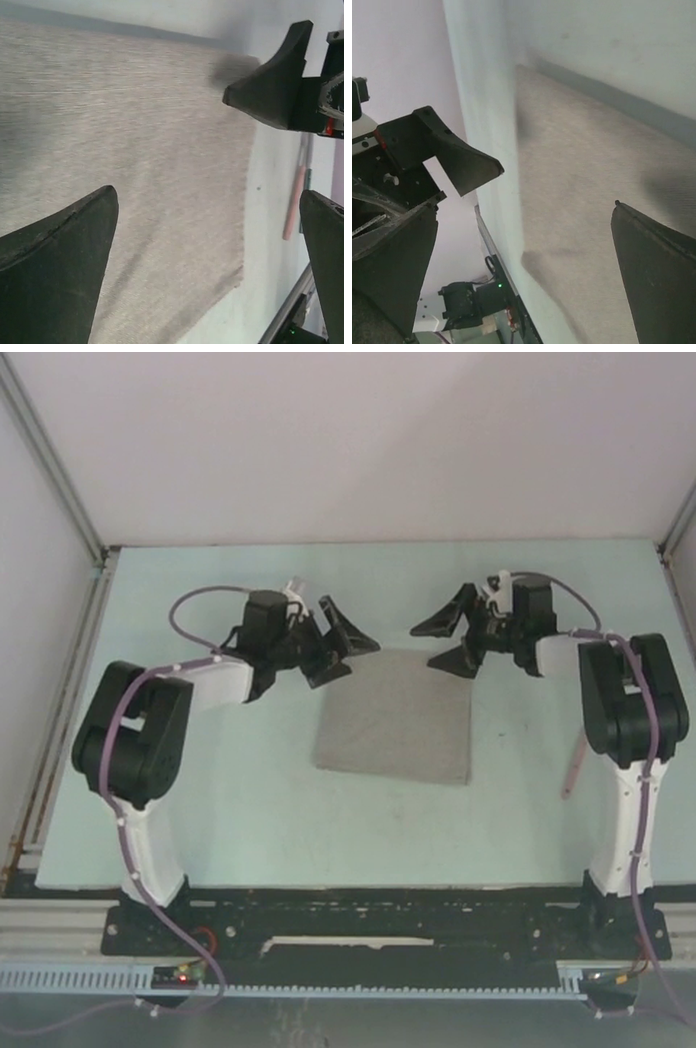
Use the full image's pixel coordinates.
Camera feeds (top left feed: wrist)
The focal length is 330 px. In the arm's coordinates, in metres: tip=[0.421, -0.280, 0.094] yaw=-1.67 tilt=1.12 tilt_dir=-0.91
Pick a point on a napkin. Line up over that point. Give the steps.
Napkin: pixel (112, 126)
Where the gripper would land: (88, 173)
Error right in the image ≈ 0.019 m
Error up in the image ≈ 0.026 m
Image right, in the arm's axes = (cos(yaw), sin(yaw)) = (cos(-1.67), sin(-1.67)) = (-0.099, -0.995)
Image up, in the arm's axes = (-sin(yaw), cos(yaw)) = (0.995, -0.099)
Move = error right × image right + error up × image up = 0.019 × (-0.099, -0.995) + 0.026 × (0.995, -0.099) = (0.024, -0.021) m
Goal = tip + move = (0.421, -0.280) + (0.024, -0.021) = (0.445, -0.301) m
Length of the move = √(0.024² + (-0.021)²) = 0.032 m
Lined up before the move (within 0.02 m)? 0.032 ≥ 0.02, so no
